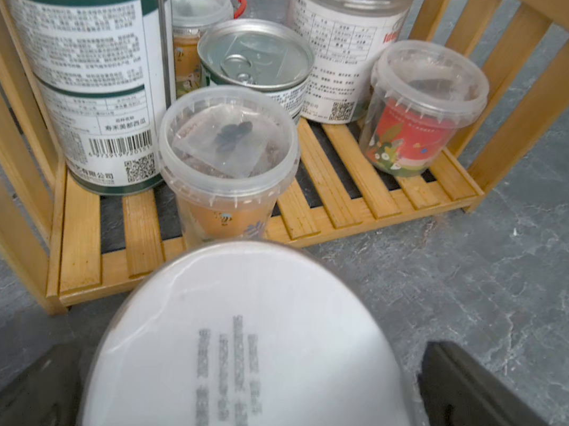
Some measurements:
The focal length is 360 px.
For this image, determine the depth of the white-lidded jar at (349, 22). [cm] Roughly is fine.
22 cm
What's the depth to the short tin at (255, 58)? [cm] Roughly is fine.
23 cm
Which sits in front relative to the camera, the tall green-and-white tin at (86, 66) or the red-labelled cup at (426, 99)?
The tall green-and-white tin
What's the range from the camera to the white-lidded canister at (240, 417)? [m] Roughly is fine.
0.09 m
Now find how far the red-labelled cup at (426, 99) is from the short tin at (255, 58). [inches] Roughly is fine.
4 in
